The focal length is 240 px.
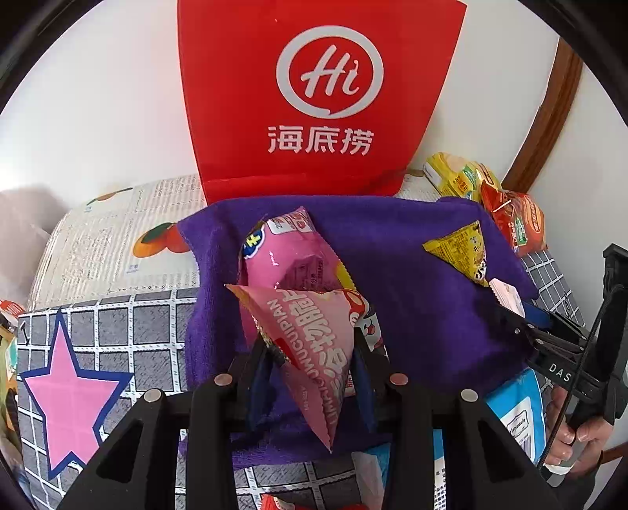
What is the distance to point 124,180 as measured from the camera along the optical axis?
0.25 metres

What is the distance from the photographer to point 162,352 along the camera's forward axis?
15.6 cm

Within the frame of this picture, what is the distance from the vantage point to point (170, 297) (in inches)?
7.18

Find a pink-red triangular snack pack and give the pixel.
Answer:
(310,353)

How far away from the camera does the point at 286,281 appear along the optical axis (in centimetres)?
14.4

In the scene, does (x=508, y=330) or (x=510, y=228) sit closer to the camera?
(x=508, y=330)

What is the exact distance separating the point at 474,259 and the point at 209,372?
261 mm

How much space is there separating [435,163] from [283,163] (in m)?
0.26

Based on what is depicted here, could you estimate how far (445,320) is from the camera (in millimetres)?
200

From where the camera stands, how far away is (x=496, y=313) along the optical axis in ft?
0.54

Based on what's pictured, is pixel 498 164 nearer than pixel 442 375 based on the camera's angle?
No

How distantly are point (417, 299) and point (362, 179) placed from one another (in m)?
0.13

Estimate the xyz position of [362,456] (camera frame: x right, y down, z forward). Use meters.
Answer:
(0.032, 0.111, 0.112)

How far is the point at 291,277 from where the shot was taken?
5.71 inches

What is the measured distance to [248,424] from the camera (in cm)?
6.3

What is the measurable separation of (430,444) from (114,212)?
14.52 inches

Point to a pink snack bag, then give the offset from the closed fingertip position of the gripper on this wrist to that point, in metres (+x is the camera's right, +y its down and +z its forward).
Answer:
[287, 251], offset (-0.013, -0.047, 0.013)

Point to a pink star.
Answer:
(71, 392)

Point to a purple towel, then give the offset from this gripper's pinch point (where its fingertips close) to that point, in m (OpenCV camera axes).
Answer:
(412, 283), offset (0.101, -0.024, 0.089)

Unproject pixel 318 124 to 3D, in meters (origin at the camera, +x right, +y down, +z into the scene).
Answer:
(0.008, -0.125, 0.176)
